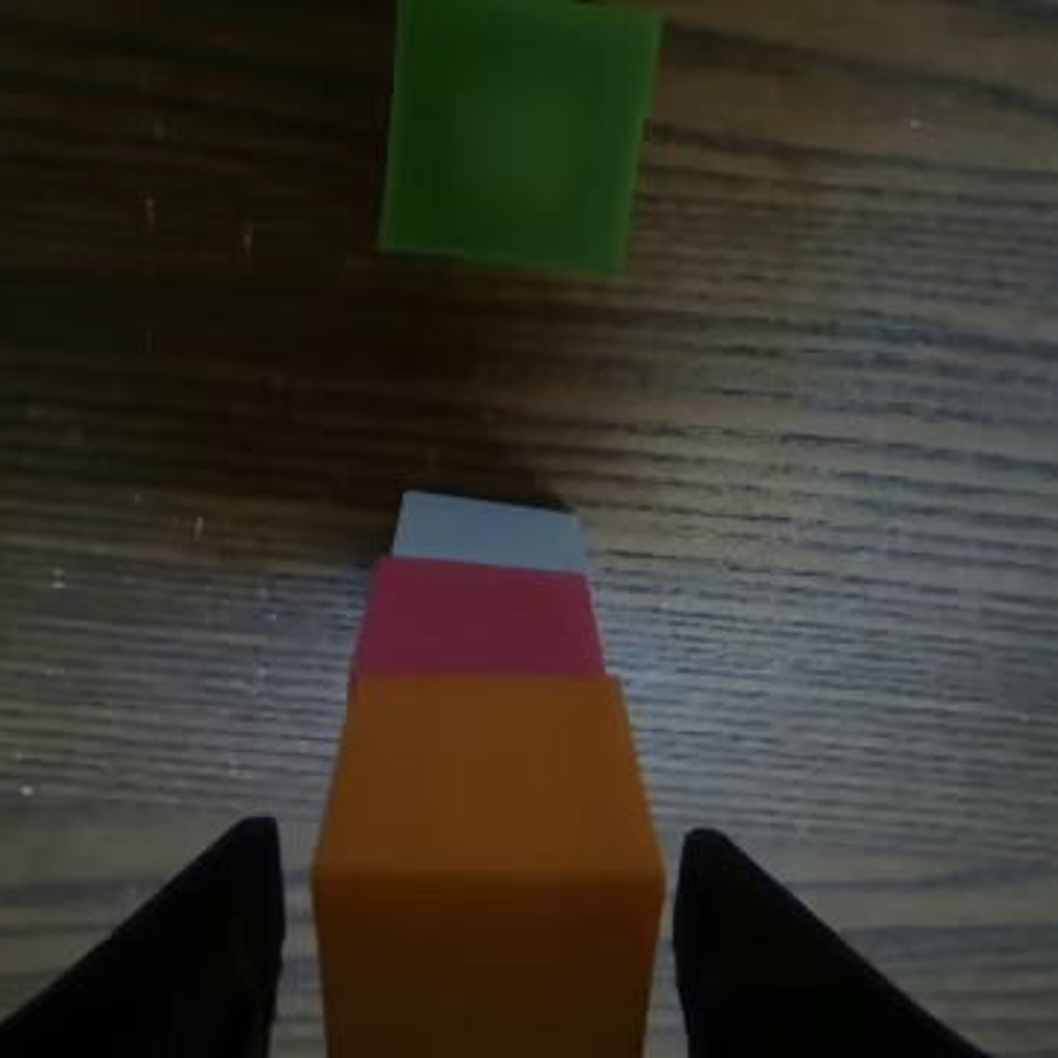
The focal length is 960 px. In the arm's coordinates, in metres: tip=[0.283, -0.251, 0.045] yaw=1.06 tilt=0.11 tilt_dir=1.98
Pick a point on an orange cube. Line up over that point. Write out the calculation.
Orange cube: at (489, 941)
Spot straight below the gripper: (468, 625)
Error right in the image ~ 0.002 m
Error up in the image ~ 0.013 m, after correcting for the viewing angle (in raw pixels, the point is below the landing spot)
Image right, in the arm's axes = (cos(yaw), sin(yaw)) = (cos(1.06), sin(1.06)) = (0.489, 0.872)
Image up, in the arm's axes = (-sin(yaw), cos(yaw)) = (-0.872, 0.489)
Move = error right * image right + error up * image up = 0.002 * (0.489, 0.872) + 0.013 * (-0.872, 0.489) = (-0.010, 0.008) m
New position = tip + move = (0.283, -0.251) + (-0.010, 0.008) = (0.273, -0.243) m
Distance to move = sqrt((-0.010)**2 + 0.008**2) = 0.013 m
Lined up before moving (within 0.02 m)? 0.013 < 0.02, so yes
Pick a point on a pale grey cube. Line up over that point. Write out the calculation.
Pale grey cube: at (489, 536)
Spot straight below the gripper: (468, 625)
Error right in the image ~ 0.003 m
Error up in the image ~ 0.019 m
Image right, in the arm's axes = (cos(yaw), sin(yaw)) = (cos(1.06), sin(1.06)) = (0.489, 0.872)
Image up, in the arm's axes = (-sin(yaw), cos(yaw)) = (-0.872, 0.489)
Move = error right * image right + error up * image up = 0.003 * (0.489, 0.872) + 0.019 * (-0.872, 0.489) = (-0.015, 0.012) m
New position = tip + move = (0.283, -0.251) + (-0.015, 0.012) = (0.268, -0.239) m
Distance to move = sqrt((-0.015)**2 + 0.012**2) = 0.019 m
Lined up before moving (within 0.02 m)? 0.019 < 0.02, so yes
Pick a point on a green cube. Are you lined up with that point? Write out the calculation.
Green cube: at (518, 133)
Spot straight below the gripper: (468, 625)
Error right in the image ~ 0.007 m
Error up in the image ~ 0.070 m
Image right, in the arm's axes = (cos(yaw), sin(yaw)) = (cos(1.06), sin(1.06)) = (0.489, 0.872)
Image up, in the arm's axes = (-sin(yaw), cos(yaw)) = (-0.872, 0.489)
Move = error right * image right + error up * image up = 0.007 * (0.489, 0.872) + 0.070 * (-0.872, 0.489) = (-0.058, 0.040) m
New position = tip + move = (0.283, -0.251) + (-0.058, 0.040) = (0.225, -0.211) m
Distance to move = sqrt((-0.058)**2 + 0.040**2) = 0.070 m
Lined up (within 0.02 m)? 0.070 >= 0.02, so no
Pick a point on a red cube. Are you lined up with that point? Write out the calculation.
Red cube: at (480, 618)
Spot straight below the gripper: (468, 625)
Error right in the image ~ 0.002 m
Error up in the image ~ 0.022 m
Image right, in the arm's axes = (cos(yaw), sin(yaw)) = (cos(1.06), sin(1.06)) = (0.489, 0.872)
Image up, in the arm's axes = (-sin(yaw), cos(yaw)) = (-0.872, 0.489)
Move = error right * image right + error up * image up = 0.002 * (0.489, 0.872) + 0.022 * (-0.872, 0.489) = (-0.018, 0.013) m
New position = tip + move = (0.283, -0.251) + (-0.018, 0.013) = (0.265, -0.238) m
Distance to move = sqrt((-0.018)**2 + 0.013**2) = 0.022 m
Lined up (within 0.02 m)? 0.022 >= 0.02, so no
